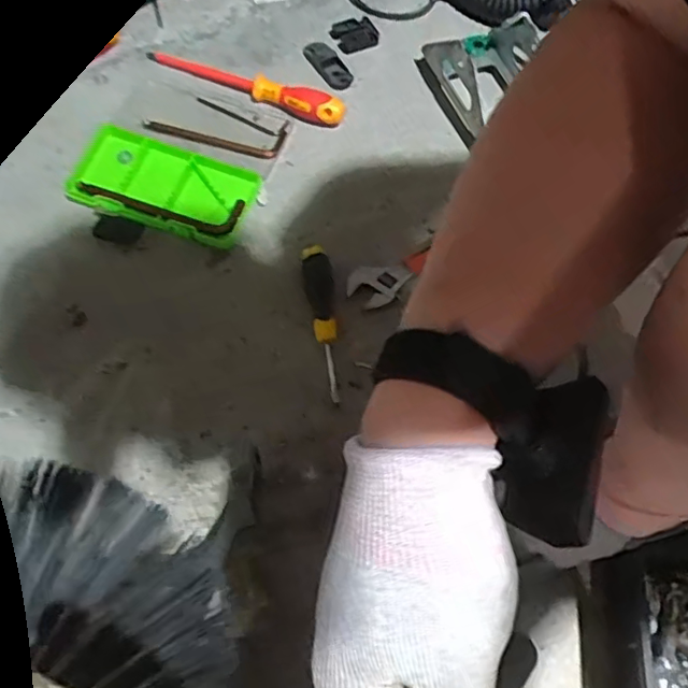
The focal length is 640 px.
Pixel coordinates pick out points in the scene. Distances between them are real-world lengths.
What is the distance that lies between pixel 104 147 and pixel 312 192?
0.230 metres

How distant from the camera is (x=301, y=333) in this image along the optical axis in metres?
0.632

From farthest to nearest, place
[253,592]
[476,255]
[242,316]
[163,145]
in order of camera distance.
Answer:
1. [163,145]
2. [242,316]
3. [253,592]
4. [476,255]

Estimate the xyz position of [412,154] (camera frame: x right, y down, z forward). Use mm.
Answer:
(79, -221, 746)

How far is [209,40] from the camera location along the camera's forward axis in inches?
30.04

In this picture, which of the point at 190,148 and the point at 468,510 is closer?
the point at 468,510

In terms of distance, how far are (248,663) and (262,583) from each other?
0.060 metres

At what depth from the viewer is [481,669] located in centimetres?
21.1

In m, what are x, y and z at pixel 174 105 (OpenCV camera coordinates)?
(-0.198, -0.279, 0.751)

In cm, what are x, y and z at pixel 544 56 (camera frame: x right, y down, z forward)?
(9.6, -13.7, 30.6)

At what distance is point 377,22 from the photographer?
810 mm

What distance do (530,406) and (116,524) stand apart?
188 mm

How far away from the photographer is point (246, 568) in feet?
1.738

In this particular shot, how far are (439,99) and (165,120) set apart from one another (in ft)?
1.119

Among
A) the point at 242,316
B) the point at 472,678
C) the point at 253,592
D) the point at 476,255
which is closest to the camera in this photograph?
the point at 472,678

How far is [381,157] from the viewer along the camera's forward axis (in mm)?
736

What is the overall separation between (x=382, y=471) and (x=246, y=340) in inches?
16.31

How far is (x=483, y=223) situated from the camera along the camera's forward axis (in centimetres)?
28.0

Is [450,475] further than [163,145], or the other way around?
[163,145]

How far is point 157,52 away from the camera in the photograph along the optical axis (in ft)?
2.510

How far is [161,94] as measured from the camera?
75.5 centimetres

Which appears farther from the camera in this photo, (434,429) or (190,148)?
(190,148)

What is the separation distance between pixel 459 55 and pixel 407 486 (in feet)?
2.014
